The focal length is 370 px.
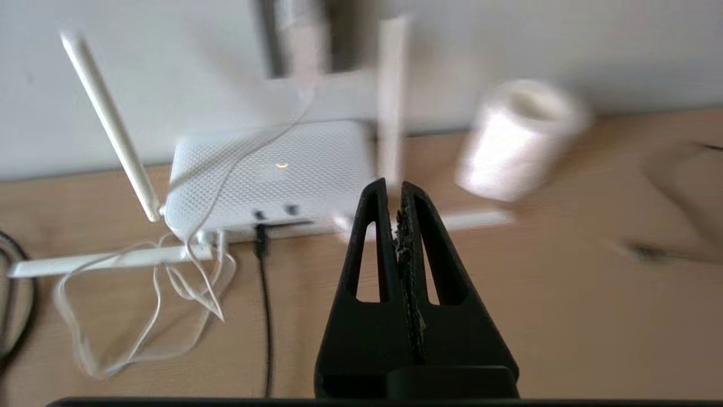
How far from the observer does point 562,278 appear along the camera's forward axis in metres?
0.34

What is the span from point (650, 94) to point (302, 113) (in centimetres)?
46.3

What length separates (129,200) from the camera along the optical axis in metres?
0.39

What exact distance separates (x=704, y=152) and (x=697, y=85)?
0.14 meters

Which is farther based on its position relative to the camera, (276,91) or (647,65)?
(647,65)

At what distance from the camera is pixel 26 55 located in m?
0.29

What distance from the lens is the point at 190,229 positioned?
1.103 ft

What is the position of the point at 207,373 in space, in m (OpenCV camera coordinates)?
(-0.128, 0.137, 0.301)

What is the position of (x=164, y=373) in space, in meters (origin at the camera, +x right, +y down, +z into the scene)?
(-0.164, 0.137, 0.301)

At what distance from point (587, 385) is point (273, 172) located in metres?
0.33

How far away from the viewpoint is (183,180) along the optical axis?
14.03 inches

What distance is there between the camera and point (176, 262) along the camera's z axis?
1.149 ft

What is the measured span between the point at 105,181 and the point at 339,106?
10.84 inches

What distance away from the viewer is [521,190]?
1.265 feet

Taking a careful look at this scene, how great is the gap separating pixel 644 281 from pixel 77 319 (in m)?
0.52

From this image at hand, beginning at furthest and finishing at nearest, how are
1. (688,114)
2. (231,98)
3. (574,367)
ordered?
(688,114), (231,98), (574,367)

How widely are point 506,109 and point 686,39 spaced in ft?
0.92

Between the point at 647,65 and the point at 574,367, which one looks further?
the point at 647,65

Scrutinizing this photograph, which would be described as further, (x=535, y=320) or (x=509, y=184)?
(x=509, y=184)

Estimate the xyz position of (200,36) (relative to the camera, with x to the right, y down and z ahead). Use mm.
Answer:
(-135, -144, 305)

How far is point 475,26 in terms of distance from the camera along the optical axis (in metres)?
0.35

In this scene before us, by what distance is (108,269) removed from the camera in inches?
13.71

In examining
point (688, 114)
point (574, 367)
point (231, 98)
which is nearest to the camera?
point (574, 367)
